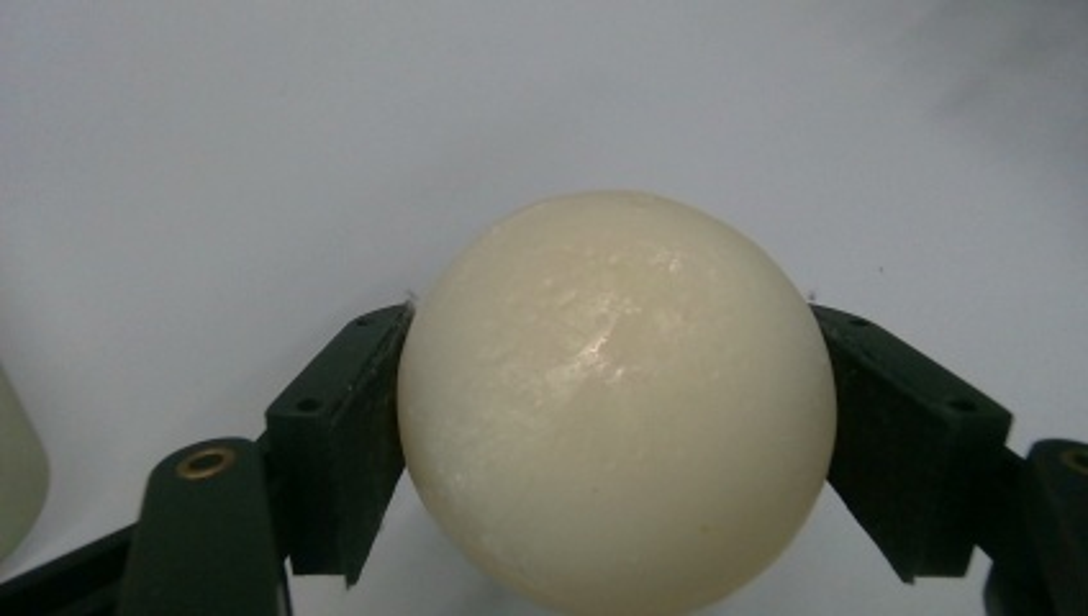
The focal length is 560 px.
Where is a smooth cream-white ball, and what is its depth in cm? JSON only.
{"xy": [617, 393], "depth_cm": 7.1}
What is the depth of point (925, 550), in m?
0.070
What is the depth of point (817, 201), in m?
0.189
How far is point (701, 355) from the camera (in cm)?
7.3
